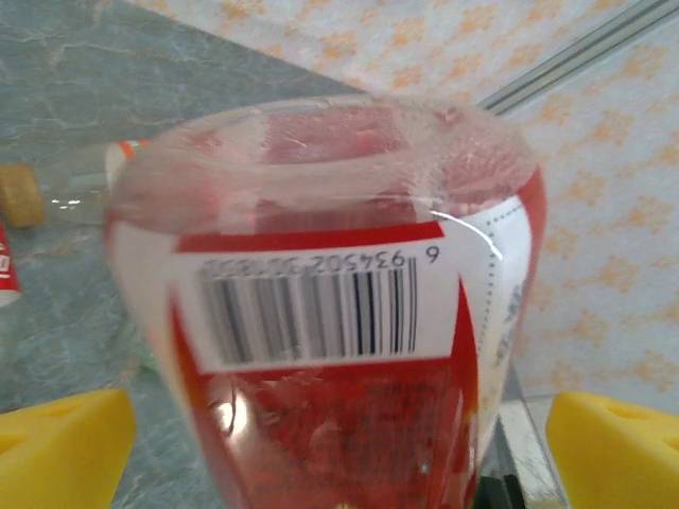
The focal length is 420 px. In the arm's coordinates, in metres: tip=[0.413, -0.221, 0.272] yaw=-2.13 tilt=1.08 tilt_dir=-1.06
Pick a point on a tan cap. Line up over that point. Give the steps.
Tan cap: at (18, 194)
Where the gripper would land: (79, 435)
Error right in the image ≈ -0.073 m
Error up in the image ≈ 0.131 m
Image right, in the arm's axes = (cos(yaw), sin(yaw)) = (cos(-2.13), sin(-2.13)) = (-0.531, -0.848)
Image up, in the arm's axes = (-sin(yaw), cos(yaw)) = (0.848, -0.531)
Move = error right · image right + error up · image up = -0.073 · (-0.531, -0.848) + 0.131 · (0.848, -0.531) = (0.150, -0.008) m
Goal = tip + move = (0.413, -0.221) + (0.150, -0.008) = (0.563, -0.229) m
Distance to move = √(0.150² + (-0.008)²) = 0.150 m
Lined up before moving (within 0.02 m)? 0.150 ≥ 0.02, so no
